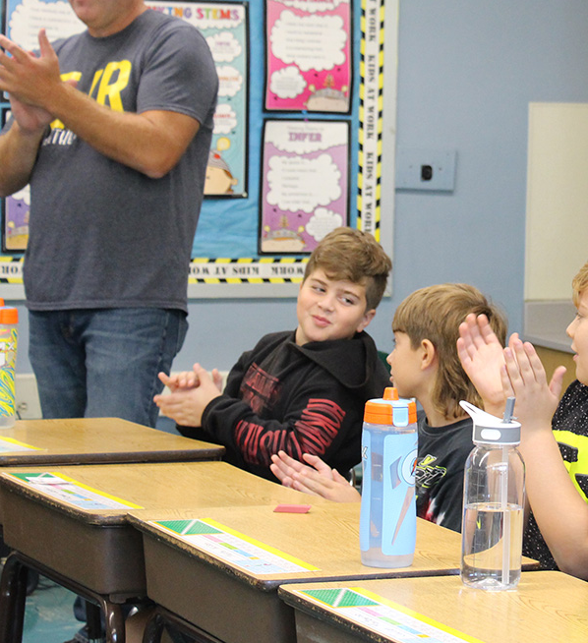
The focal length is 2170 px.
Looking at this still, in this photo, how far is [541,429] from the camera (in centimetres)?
282

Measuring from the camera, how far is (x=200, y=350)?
24.0ft

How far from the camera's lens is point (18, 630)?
3563 millimetres

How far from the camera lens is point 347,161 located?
7472 millimetres

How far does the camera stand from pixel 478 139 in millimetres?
7794

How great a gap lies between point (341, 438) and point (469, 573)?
1.71 meters

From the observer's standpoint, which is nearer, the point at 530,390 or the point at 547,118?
the point at 530,390

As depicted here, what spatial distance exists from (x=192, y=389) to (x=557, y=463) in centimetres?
166

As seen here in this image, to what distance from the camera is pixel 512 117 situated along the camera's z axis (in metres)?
7.88

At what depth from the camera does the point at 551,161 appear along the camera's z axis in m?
7.97

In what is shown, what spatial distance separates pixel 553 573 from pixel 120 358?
2317mm

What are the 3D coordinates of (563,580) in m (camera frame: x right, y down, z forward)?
(0.31, 0.30, 2.50)

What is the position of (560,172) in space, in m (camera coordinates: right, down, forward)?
(0.99, -0.55, 7.99)

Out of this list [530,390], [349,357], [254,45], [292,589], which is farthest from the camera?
[254,45]

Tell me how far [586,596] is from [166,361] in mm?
2663

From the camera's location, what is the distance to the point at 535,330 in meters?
7.95

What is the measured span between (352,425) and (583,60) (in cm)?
410

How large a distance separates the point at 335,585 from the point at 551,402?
1.85ft

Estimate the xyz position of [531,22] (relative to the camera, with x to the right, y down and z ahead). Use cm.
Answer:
(86, -108, 785)

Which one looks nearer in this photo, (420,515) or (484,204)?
(420,515)

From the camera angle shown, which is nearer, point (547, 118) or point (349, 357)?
point (349, 357)

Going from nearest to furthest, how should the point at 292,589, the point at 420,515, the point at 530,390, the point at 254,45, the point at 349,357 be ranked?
the point at 292,589 < the point at 530,390 < the point at 420,515 < the point at 349,357 < the point at 254,45

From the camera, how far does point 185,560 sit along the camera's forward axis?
2662 mm
